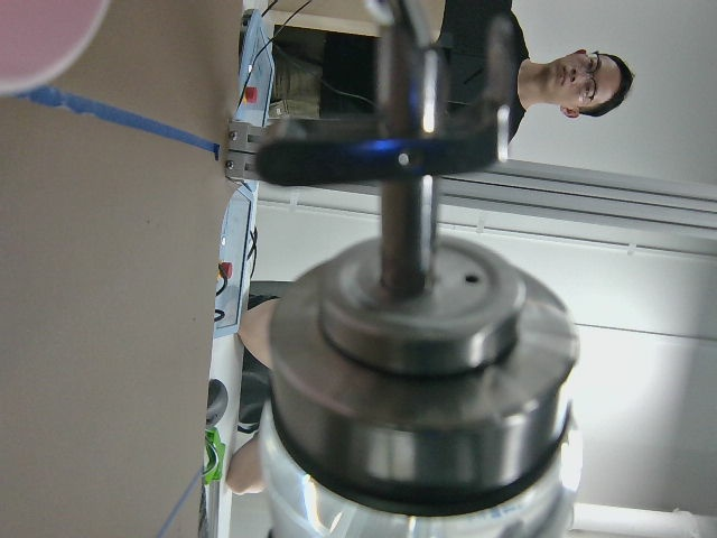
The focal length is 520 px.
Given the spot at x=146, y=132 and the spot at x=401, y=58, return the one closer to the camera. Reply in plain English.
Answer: The spot at x=401, y=58, by the look of it.
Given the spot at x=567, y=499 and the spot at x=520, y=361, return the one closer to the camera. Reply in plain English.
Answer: The spot at x=520, y=361, by the look of it.
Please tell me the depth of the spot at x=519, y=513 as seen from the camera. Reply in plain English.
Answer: Roughly 15.5 cm from the viewpoint.
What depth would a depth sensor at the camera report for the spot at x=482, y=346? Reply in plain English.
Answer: Estimated at 14.1 cm.
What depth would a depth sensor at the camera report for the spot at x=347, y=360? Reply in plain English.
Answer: Around 14.9 cm.
